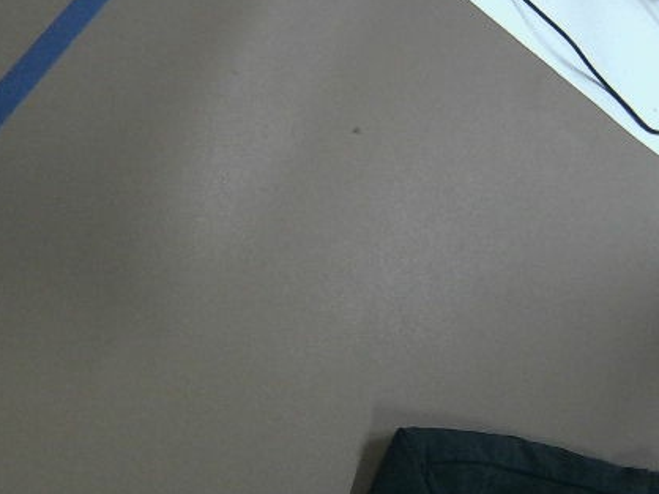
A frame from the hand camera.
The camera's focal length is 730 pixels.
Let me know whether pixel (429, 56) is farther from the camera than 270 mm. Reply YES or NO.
YES
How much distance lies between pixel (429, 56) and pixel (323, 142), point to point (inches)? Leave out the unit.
3.4
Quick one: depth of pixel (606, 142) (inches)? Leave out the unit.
16.0
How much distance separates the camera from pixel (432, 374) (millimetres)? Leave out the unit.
308
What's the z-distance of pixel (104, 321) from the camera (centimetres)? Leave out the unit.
24.7
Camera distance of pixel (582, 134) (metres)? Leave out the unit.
0.399
